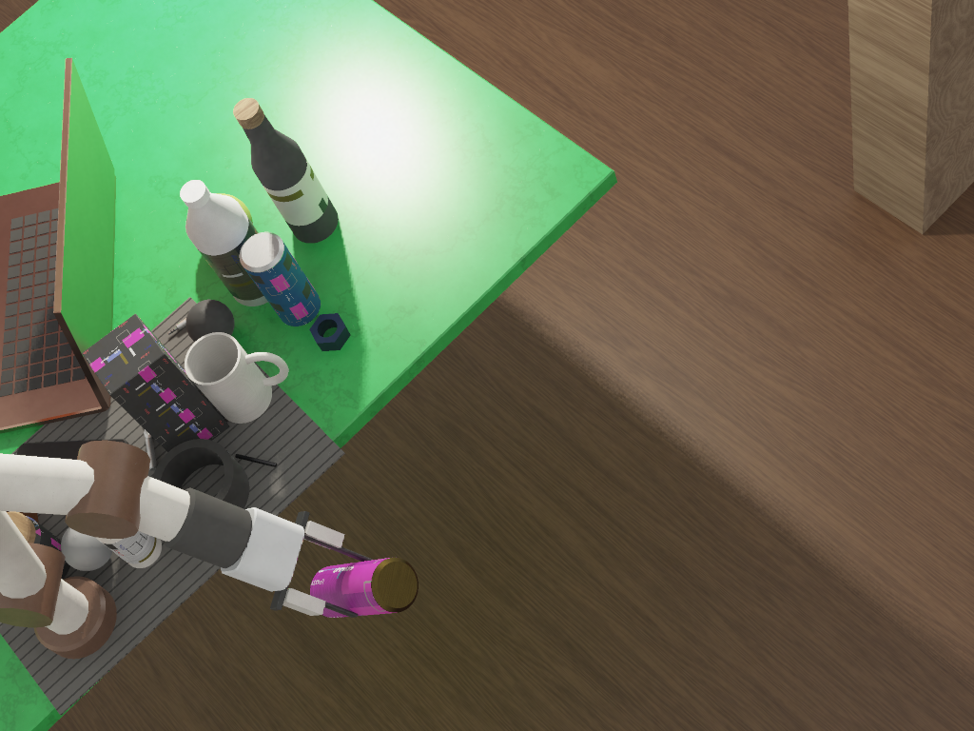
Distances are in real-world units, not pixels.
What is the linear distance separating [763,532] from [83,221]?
1206 mm

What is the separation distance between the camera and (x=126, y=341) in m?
1.579

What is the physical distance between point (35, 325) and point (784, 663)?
121.5 centimetres

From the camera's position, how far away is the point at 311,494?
2.602 m

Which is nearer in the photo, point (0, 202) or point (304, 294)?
point (304, 294)

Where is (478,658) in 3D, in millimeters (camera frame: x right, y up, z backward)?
(-13, -472, -2392)

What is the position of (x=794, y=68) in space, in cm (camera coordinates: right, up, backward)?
(57.7, 55.8, -278.3)

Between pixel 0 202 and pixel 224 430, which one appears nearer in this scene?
pixel 224 430

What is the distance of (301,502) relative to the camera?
2600mm

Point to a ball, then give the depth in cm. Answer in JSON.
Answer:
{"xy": [84, 551], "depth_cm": 162.6}

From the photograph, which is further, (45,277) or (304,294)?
(45,277)

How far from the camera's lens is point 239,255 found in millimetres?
1702

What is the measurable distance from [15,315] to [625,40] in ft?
4.847

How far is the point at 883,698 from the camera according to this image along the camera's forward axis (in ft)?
7.271

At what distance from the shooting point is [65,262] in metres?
1.610

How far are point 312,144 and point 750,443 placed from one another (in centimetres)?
96.1

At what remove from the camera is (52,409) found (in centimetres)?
177.1

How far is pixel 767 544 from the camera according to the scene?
7.767 ft
